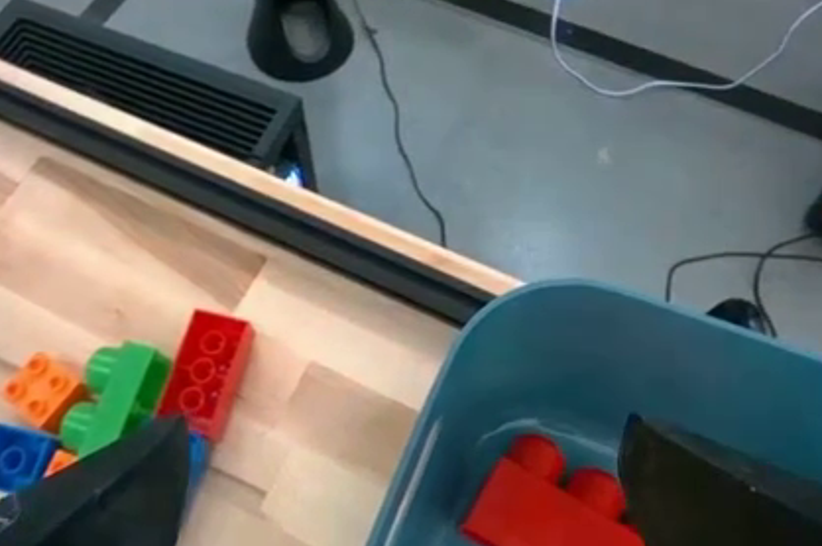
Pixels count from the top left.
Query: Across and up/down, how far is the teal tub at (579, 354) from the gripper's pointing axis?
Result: 82 mm right; 46 mm down.
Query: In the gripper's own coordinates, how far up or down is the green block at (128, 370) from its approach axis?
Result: 74 mm down.
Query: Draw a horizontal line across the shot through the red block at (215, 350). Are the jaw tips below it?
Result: Yes.
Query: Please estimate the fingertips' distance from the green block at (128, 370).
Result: About 252 mm.
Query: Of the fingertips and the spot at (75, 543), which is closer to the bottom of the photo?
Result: The spot at (75, 543).
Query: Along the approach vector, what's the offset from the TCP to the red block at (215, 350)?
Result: About 224 mm.
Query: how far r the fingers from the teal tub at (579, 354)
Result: About 182 mm.
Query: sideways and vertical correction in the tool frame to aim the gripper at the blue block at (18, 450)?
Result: 185 mm left; 112 mm down.
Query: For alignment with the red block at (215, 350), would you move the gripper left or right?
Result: Left.
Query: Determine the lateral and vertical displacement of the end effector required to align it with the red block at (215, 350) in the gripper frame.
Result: 89 mm left; 72 mm down.
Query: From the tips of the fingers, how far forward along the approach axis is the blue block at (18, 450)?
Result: About 187 mm.
